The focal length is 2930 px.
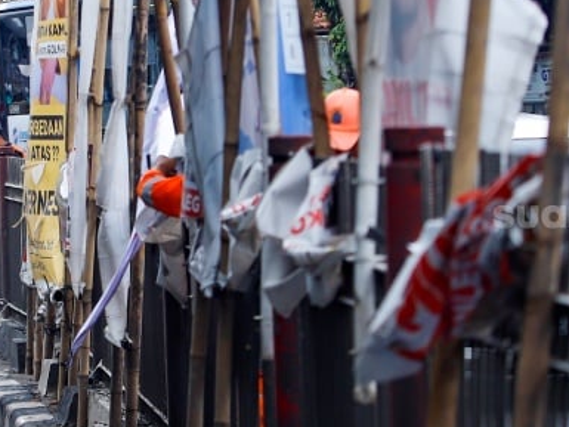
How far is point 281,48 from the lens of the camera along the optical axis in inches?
346

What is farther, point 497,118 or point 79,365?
point 79,365

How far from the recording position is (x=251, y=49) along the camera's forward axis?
948 centimetres

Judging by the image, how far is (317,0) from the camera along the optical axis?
37166 millimetres

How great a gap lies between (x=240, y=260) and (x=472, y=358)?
2448 mm

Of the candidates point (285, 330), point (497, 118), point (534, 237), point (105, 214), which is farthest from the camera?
point (105, 214)

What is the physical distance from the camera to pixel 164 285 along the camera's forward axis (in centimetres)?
1157

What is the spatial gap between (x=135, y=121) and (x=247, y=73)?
353 centimetres

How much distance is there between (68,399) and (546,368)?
36.1ft

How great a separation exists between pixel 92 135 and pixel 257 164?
5.99 m

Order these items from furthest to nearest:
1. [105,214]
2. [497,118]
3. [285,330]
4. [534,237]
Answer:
[105,214] → [285,330] → [497,118] → [534,237]

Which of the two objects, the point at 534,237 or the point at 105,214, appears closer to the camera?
the point at 534,237

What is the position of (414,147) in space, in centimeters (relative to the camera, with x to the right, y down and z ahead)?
(27, -14, 606)

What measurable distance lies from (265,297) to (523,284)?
2989 millimetres

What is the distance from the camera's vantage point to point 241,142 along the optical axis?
9.37m

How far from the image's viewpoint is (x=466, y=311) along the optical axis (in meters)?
5.05

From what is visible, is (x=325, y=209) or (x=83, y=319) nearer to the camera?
(x=325, y=209)

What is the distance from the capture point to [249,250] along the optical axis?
830cm

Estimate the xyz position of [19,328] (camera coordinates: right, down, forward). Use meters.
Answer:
(-1.96, 0.85, 21.73)

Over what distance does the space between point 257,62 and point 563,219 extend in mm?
3556

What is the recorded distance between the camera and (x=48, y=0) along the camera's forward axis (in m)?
16.6

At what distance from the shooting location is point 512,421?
5.54 meters

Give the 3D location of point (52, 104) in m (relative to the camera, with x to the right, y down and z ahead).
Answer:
(-1.30, -0.61, 16.44)
